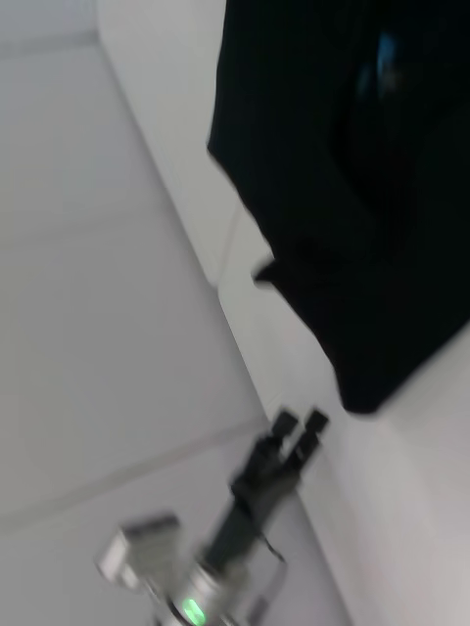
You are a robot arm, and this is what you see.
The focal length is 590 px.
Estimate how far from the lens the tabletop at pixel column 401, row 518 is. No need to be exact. 54 cm
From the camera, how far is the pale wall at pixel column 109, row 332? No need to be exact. 86 cm
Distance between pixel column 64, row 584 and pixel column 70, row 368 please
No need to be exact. 27 cm
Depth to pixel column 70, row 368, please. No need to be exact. 82 cm
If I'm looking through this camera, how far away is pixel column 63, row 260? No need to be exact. 90 cm
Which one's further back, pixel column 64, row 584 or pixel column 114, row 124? pixel column 114, row 124
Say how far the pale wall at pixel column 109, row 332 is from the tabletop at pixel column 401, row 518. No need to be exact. 49 cm
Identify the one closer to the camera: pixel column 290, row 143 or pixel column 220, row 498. pixel column 290, row 143
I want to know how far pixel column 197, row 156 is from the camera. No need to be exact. 81 cm
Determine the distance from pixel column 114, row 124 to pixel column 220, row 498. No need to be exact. 65 cm
